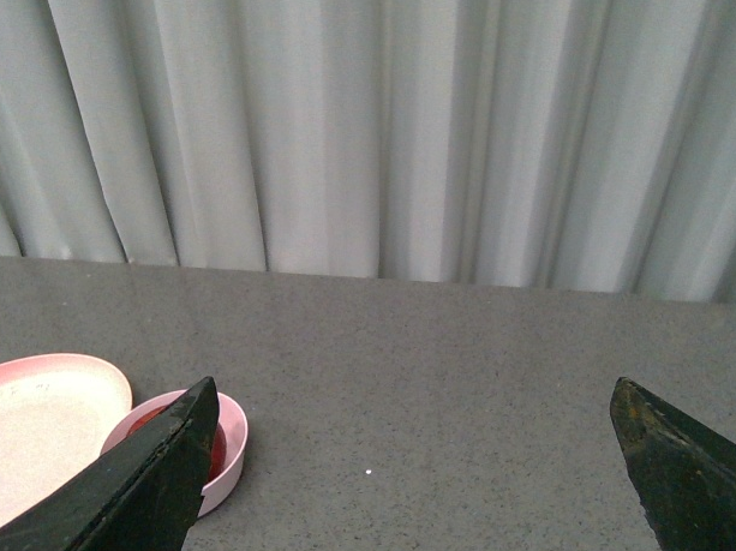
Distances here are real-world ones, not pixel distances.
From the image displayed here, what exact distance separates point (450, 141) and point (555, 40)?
6.39 inches

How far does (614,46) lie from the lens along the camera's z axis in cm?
57.9

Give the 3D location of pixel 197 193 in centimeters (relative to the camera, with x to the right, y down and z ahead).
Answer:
(-23.8, -11.4, 66.8)

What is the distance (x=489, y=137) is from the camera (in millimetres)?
654

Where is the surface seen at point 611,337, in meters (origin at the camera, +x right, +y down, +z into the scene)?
(0.305, 0.078, 0.596)

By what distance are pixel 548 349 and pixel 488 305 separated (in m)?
0.111

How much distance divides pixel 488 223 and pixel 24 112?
65.3cm

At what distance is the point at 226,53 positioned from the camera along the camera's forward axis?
1.892 feet

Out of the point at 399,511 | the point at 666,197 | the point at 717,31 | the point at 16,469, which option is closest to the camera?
the point at 399,511

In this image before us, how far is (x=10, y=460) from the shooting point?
436 mm

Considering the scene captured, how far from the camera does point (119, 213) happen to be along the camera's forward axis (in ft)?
2.282

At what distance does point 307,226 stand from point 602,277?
1.443 feet

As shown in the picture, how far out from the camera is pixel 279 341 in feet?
1.926

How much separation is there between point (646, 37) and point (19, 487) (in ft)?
2.599

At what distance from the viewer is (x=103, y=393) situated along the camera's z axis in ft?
1.641

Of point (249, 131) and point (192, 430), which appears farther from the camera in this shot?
point (249, 131)

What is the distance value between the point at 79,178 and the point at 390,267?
18.57 inches

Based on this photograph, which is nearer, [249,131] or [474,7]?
[474,7]

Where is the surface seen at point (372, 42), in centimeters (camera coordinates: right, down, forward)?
(0.6, -27.9, 57.4)

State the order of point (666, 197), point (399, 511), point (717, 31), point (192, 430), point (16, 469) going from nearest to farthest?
point (192, 430) → point (399, 511) → point (16, 469) → point (717, 31) → point (666, 197)

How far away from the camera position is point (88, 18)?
557mm

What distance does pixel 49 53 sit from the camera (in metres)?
0.599

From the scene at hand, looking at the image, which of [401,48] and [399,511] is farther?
[401,48]
